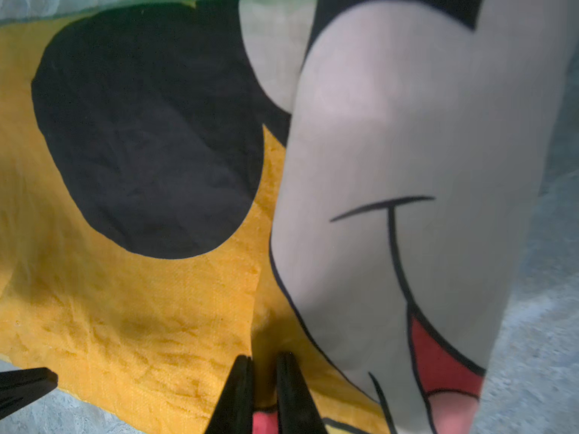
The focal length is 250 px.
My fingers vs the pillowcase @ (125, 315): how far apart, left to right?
Approximately 88 millimeters to the left.
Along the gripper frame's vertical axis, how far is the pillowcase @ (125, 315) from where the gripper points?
Go 38 millimeters down.
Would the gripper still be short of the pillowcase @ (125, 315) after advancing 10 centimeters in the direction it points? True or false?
False
